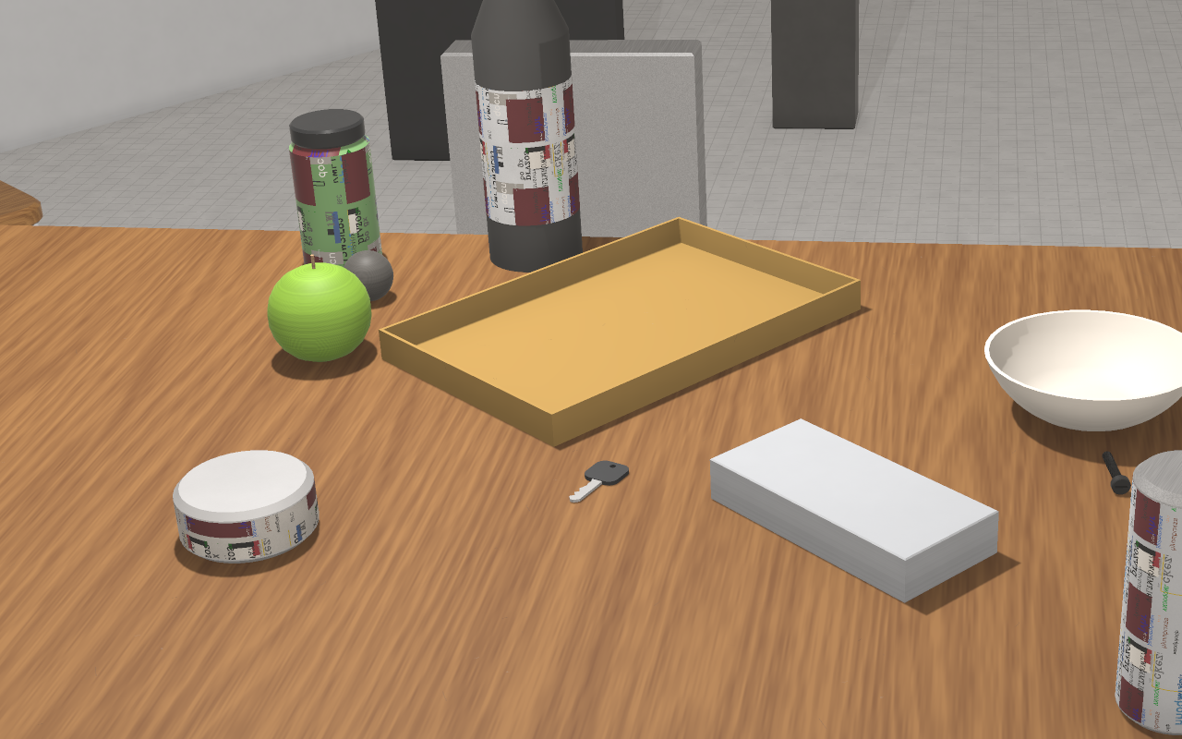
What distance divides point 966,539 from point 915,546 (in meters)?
0.037

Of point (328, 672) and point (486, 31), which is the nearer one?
point (328, 672)

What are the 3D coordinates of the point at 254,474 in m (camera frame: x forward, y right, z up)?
(1.129, -0.205, -0.064)

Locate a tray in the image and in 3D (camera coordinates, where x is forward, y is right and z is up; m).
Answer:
[617,327], at (1.371, 0.019, 0.031)

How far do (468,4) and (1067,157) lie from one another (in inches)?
50.77

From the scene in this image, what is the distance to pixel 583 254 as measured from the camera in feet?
4.753

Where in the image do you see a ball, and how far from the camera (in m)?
(371, 272), 1.424 m

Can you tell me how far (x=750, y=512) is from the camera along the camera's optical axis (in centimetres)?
111.2

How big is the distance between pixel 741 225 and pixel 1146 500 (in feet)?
9.099

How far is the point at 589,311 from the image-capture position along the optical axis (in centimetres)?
140.0

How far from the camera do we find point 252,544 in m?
1.094

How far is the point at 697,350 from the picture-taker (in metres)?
1.278

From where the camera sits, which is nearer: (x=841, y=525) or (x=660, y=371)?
(x=841, y=525)

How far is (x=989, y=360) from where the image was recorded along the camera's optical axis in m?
1.199

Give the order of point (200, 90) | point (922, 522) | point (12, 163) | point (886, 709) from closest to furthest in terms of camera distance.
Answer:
point (886, 709), point (922, 522), point (12, 163), point (200, 90)

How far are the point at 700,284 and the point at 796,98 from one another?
273.1 centimetres

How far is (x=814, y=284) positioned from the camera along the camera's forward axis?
140.9 cm

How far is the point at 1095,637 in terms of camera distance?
0.985 metres

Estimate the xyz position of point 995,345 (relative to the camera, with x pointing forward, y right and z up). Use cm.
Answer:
(123.1, 26.9, 1.6)
